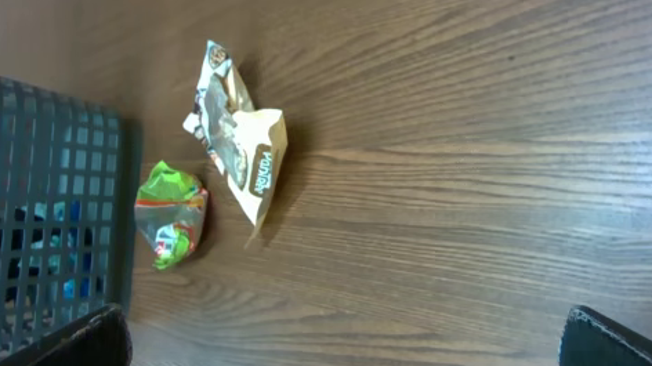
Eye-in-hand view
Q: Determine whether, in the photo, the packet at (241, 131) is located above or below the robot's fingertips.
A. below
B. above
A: B
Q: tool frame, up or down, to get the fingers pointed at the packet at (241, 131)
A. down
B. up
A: A
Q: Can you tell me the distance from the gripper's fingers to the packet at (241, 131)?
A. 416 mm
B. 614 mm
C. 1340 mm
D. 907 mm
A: A
